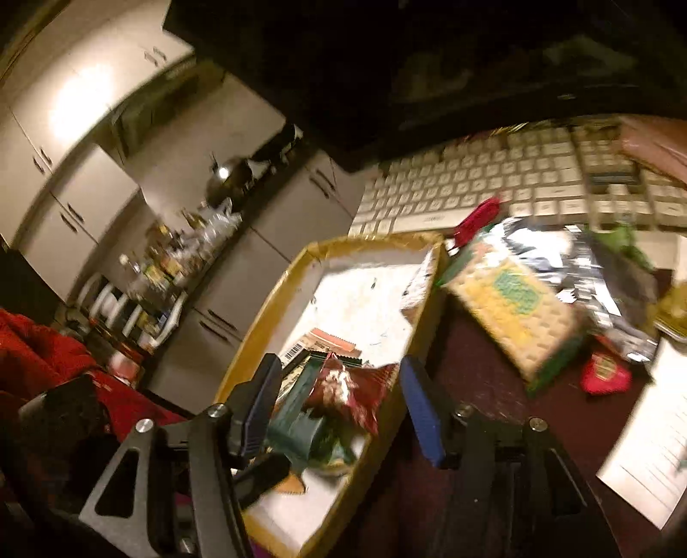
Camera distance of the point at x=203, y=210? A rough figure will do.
109 cm

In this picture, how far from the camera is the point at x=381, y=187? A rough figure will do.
33 cm

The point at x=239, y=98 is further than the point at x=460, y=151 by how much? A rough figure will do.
100 cm

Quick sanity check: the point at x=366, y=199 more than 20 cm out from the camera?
yes

